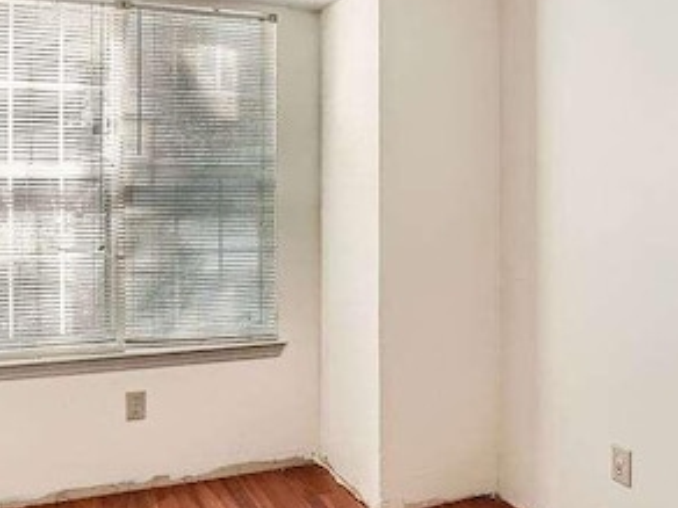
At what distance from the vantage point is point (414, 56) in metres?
2.66

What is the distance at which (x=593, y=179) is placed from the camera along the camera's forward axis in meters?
2.39

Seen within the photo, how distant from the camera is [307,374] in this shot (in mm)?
3289

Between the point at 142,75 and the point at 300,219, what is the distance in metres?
0.96

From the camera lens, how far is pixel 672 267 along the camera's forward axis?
2.11 metres

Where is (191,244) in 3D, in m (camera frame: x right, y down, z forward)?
(-0.66, -0.05, 3.06)

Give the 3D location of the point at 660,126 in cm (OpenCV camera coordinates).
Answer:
(100, -40, 211)

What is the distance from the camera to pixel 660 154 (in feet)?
6.96

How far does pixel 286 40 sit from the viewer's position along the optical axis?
310cm

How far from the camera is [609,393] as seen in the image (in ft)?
7.82

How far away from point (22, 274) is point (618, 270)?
228 centimetres

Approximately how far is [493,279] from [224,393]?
1302 millimetres

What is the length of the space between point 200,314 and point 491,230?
133cm

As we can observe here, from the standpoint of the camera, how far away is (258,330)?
3201 millimetres

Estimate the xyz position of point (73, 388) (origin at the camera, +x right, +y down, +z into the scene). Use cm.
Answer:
(-111, 55, 288)

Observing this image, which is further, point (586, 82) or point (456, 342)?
point (456, 342)

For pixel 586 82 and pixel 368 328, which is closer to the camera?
pixel 586 82

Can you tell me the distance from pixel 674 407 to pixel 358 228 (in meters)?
1.31

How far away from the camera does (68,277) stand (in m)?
2.86

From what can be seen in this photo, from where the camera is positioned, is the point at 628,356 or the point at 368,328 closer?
the point at 628,356

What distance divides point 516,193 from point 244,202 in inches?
47.5
